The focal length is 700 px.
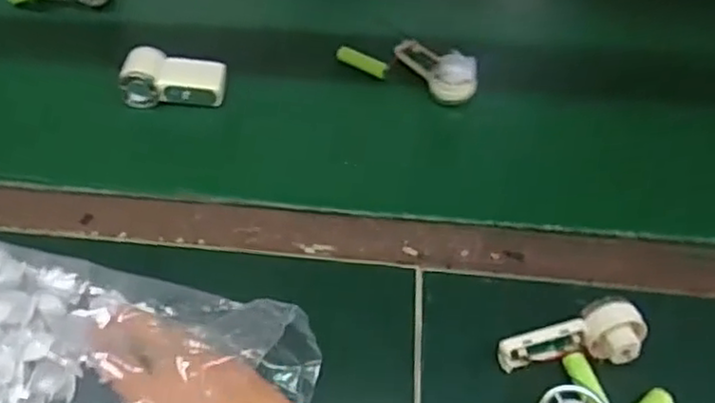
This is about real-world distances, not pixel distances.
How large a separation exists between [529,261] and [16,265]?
0.363 metres

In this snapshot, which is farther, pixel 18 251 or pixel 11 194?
pixel 11 194

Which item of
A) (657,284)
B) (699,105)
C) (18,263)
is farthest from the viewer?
(699,105)

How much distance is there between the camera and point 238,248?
0.533 metres

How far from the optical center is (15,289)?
0.447 meters

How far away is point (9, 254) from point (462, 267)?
1.060ft

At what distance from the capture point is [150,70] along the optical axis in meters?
0.611

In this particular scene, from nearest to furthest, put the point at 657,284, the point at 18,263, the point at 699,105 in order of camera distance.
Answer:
the point at 18,263 < the point at 657,284 < the point at 699,105

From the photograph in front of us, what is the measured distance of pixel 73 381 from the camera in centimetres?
43.8

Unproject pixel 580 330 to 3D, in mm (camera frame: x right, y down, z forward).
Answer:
(142, 83, 464)

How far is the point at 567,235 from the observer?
1.827 ft

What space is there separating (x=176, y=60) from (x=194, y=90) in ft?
0.117

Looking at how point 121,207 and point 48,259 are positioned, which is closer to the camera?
point 48,259

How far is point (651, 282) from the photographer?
0.523 meters

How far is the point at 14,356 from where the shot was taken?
1.389 ft

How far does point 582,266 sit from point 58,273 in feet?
1.229

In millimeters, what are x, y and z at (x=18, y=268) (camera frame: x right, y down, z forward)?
(-232, 46, 454)

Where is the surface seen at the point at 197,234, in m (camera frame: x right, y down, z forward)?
(-0.124, 0.026, 0.530)

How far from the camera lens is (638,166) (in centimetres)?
96.8

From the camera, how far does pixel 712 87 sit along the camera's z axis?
89.3 centimetres

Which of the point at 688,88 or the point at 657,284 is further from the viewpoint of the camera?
the point at 688,88

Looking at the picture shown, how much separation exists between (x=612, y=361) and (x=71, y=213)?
1.342 ft

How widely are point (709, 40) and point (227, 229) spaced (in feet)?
2.165
